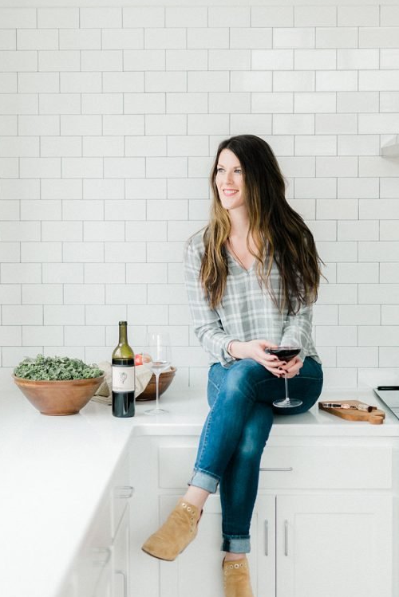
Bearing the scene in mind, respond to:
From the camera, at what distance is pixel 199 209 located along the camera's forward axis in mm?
3427

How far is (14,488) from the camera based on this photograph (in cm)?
209

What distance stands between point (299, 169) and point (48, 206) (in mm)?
1049

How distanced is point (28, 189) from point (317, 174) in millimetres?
1194

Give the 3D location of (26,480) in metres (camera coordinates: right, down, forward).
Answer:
(-0.45, 0.47, 2.17)

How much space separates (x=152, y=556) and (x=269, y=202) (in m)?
1.32

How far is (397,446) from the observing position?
288 cm

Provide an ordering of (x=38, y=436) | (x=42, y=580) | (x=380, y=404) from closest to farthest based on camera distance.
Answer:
(x=42, y=580) → (x=38, y=436) → (x=380, y=404)

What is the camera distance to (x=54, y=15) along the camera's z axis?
11.0 ft

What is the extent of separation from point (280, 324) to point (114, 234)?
84cm

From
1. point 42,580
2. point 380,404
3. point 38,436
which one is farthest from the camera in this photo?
point 380,404

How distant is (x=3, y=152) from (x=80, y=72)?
46cm

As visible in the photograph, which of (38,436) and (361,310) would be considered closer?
(38,436)

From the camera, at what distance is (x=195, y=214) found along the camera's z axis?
3.43 metres

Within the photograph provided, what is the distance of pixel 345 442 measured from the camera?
2884mm

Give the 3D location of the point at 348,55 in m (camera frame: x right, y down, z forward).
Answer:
(0.61, -0.99, 3.36)

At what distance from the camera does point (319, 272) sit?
3112mm

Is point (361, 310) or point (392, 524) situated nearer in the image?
point (392, 524)

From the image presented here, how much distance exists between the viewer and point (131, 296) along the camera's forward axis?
346 centimetres

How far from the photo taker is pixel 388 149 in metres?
3.28

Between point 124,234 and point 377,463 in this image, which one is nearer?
point 377,463

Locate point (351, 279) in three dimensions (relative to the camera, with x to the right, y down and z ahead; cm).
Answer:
(63, -8, 344)

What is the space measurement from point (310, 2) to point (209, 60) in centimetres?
47
